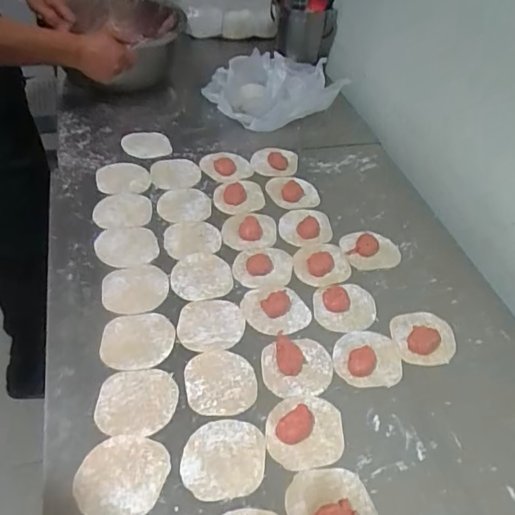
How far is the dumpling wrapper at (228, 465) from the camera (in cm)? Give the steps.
Edge pixels: (180, 461), (265, 461)
Physical size ≈ 8.8 cm
Size in the image = 265 − 180 = 85 px
Focal length ≈ 490 px
Distance from the camera = focal length × physical size / size in the image = 490 × 8.8 / 85 = 50.7 cm
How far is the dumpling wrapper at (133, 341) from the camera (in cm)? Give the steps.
Edge pixels: (100, 341), (174, 341)
Physical size ≈ 9.0 cm
Size in the image = 174 − 100 = 74 px
Distance from the camera = focal length × physical size / size in the image = 490 × 9.0 / 74 = 59.6 cm
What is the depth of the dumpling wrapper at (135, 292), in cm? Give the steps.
Edge pixels: (101, 289), (169, 289)
Physical size ≈ 9.0 cm
Size in the image = 169 − 101 = 68 px
Distance from the camera = focal length × physical size / size in the image = 490 × 9.0 / 68 = 64.9 cm
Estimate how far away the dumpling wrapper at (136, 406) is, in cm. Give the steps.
Edge pixels: (96, 402), (177, 402)
Physical size ≈ 9.0 cm
Size in the image = 177 − 96 = 81 px
Distance from the camera = focal length × physical size / size in the image = 490 × 9.0 / 81 = 54.4 cm
